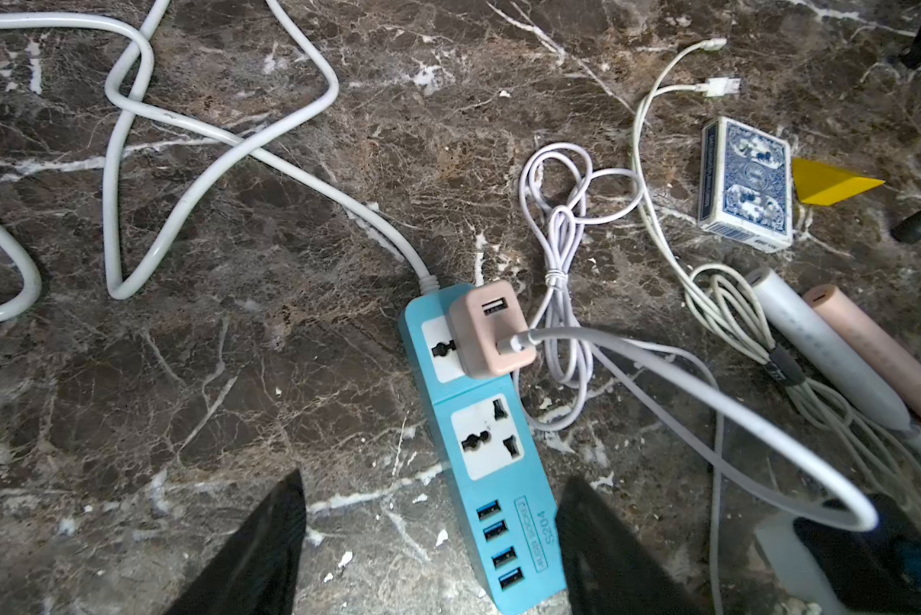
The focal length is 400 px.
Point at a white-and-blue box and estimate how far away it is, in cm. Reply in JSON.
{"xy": [748, 179], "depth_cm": 31.4}
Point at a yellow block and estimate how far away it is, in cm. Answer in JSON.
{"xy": [822, 184], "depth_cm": 32.4}
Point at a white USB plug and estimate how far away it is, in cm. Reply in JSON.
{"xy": [487, 319], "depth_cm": 18.8}
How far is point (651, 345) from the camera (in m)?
0.275
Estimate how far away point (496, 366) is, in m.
0.184
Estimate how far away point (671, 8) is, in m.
0.380
